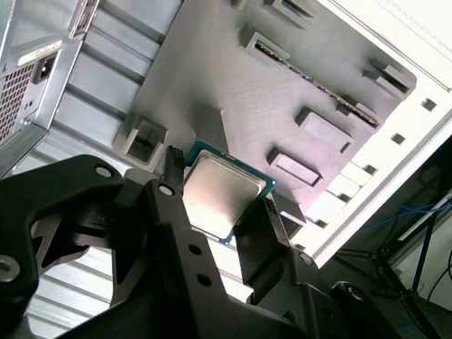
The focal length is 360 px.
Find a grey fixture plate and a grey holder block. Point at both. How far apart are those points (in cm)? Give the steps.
Grey fixture plate: at (203, 68), depth ≈ 31.8 cm
Grey holder block: at (309, 121), depth ≈ 33.4 cm
Gap across the image ≈ 10.9 cm
Depth gap = 33.4 - 31.8 = 1.6 cm
Straight-line distance = √(gap across the image² + depth gap²) = √(10.9² + 1.6²) = 11.0 cm
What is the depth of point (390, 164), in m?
0.376
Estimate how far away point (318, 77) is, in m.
0.322
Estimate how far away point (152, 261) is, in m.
0.098
